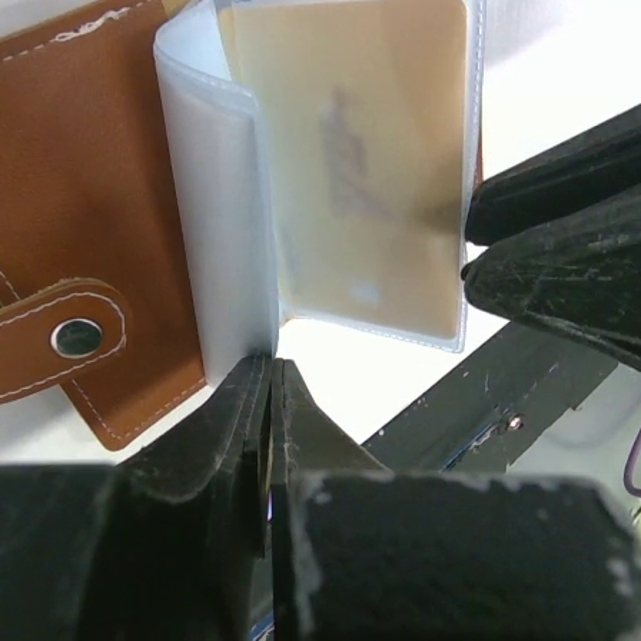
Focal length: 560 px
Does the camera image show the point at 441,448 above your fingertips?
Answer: No.
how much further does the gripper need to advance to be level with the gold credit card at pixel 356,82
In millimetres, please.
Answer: 32mm ahead.
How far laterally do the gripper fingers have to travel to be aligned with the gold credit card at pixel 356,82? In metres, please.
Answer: Approximately 0.020m right.
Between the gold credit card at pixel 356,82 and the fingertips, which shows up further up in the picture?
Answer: In the picture, the gold credit card at pixel 356,82 appears further up.
